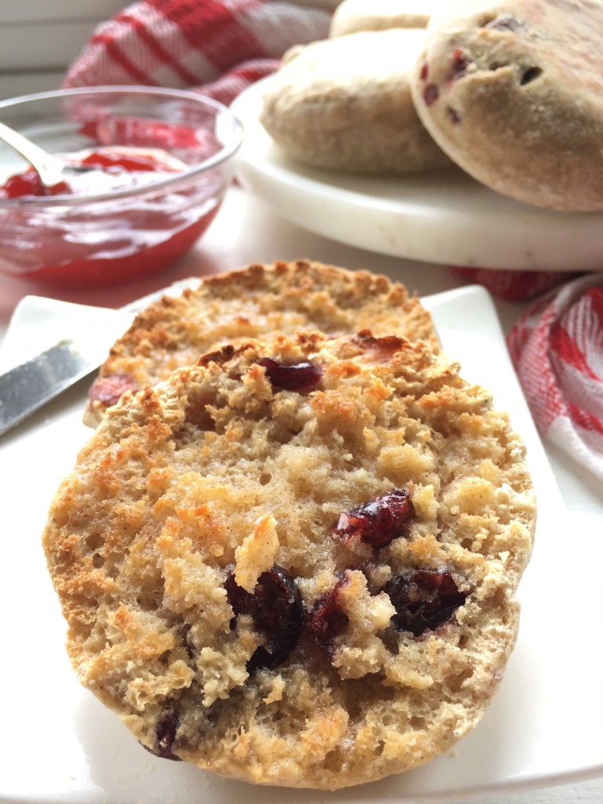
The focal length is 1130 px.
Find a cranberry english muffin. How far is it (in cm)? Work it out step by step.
Pixel: (297, 560)
Edges: (71, 629), (530, 488)
Apparent span = sqrt((530 - 71)^2 + (629 - 488)^2) = 480 px
Actual span: about 8.8 cm
Depth = focal length * actual span / apparent span = 1130 * 8.8 / 480 = 20.7 cm
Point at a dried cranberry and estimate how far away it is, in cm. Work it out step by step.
Pixel: (270, 613)
Edges: (263, 572), (278, 665)
Apparent span = sqrt((278 - 263)^2 + (665 - 572)^2) = 94 px
Actual span: about 1.7 cm
Depth = focal length * actual span / apparent span = 1130 * 1.7 / 94 = 20.4 cm
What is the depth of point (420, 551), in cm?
20.7
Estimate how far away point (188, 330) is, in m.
0.273
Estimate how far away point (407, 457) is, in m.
0.219
